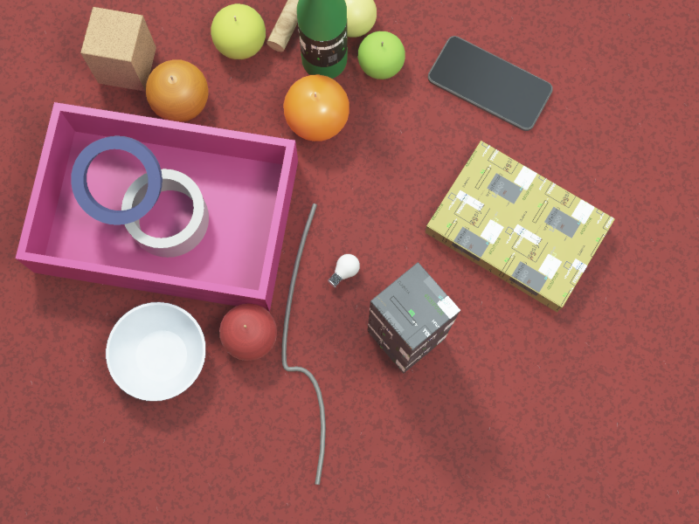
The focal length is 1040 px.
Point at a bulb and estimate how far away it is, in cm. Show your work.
Pixel: (344, 269)
Edge pixels: (330, 283), (356, 257)
Size in the image = √((356 - 330)² + (283 - 257)²) = 37 px
Actual size ≈ 4.5 cm
Depth = focal length · actual size / size in the image = 1040 · 4.5 / 37 = 126.5 cm
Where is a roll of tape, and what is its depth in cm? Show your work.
Pixel: (83, 189)
Edge pixels: (76, 200), (157, 160)
Size in the image = √((157 - 76)² + (200 - 160)²) = 90 px
Actual size ≈ 10.7 cm
Depth = focal length · actual size / size in the image = 1040 · 10.7 / 90 = 123.6 cm
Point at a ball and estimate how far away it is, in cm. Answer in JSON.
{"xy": [360, 17], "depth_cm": 133.0}
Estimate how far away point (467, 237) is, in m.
1.285
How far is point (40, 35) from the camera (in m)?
1.383
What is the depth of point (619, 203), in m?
1.329
